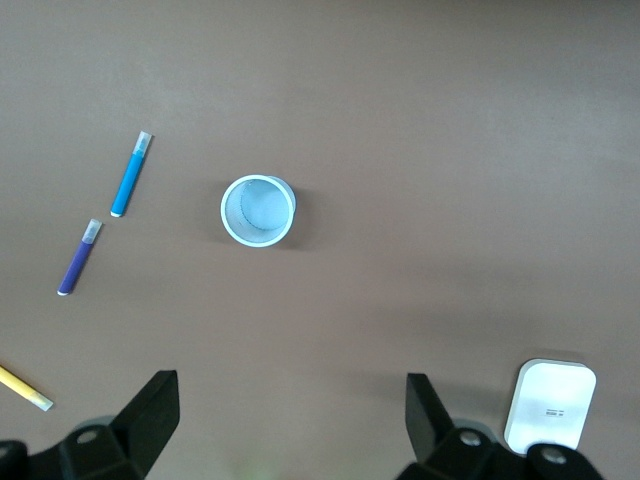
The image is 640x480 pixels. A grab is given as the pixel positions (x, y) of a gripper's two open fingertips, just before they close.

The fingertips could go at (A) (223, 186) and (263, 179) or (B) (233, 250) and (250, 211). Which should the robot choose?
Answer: B

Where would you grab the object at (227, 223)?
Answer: [[279, 243], [281, 175]]

